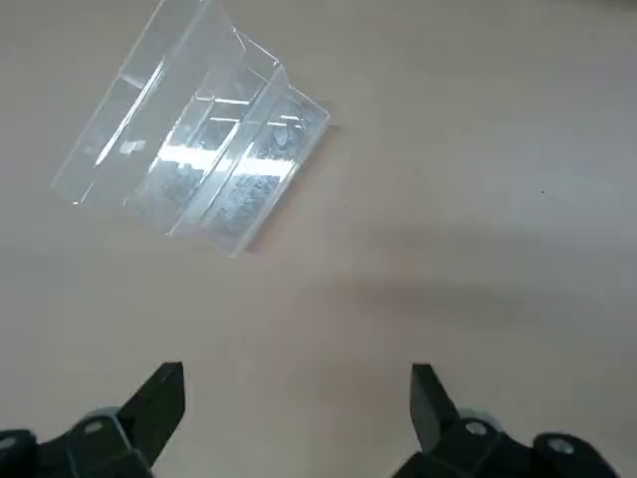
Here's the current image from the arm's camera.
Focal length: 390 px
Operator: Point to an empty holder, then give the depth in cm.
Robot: [194, 168], 46 centimetres
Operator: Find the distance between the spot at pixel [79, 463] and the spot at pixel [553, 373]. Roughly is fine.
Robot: 71 centimetres
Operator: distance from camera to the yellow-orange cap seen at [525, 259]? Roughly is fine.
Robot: yellow-orange cap not found
